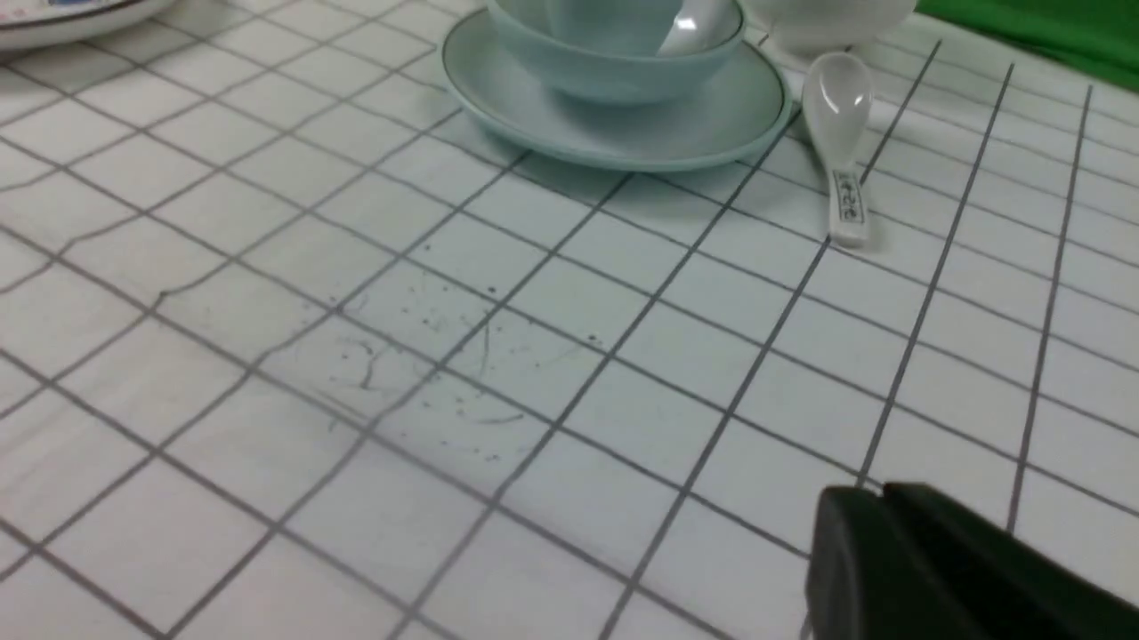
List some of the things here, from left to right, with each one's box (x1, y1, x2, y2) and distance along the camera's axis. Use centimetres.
- light green plate: [440, 10, 792, 172]; 41.4 cm
- light green bowl: [487, 0, 746, 106]; 36.8 cm
- white spoon: [802, 52, 873, 247]; 42.3 cm

